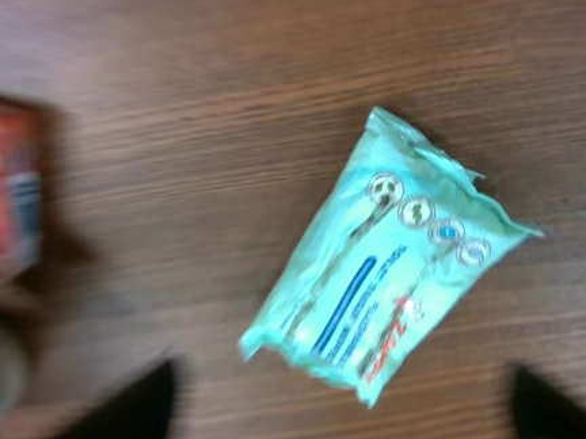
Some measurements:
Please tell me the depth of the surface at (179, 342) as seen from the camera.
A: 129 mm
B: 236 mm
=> B
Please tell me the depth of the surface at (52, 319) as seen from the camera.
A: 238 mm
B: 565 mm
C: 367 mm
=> A
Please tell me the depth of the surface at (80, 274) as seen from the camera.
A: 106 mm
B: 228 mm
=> B
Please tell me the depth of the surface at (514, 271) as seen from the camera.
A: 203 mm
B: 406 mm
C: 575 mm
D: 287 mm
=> A
